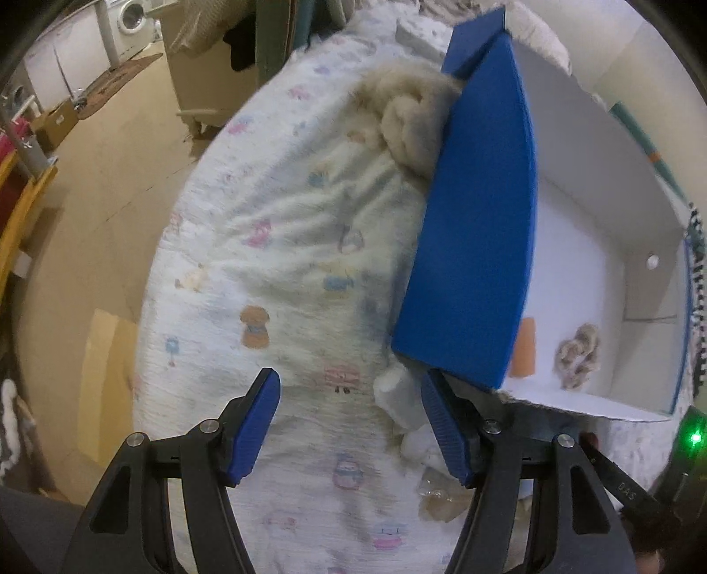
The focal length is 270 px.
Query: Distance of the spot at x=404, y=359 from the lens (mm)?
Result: About 178 mm.
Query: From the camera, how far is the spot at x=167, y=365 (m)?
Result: About 0.139 m.
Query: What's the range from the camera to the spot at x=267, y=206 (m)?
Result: About 0.194 m.
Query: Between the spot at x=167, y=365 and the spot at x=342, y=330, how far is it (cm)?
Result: About 11.7 cm.
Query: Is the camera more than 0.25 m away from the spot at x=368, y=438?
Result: No.
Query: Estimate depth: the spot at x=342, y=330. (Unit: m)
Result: About 0.174 m.
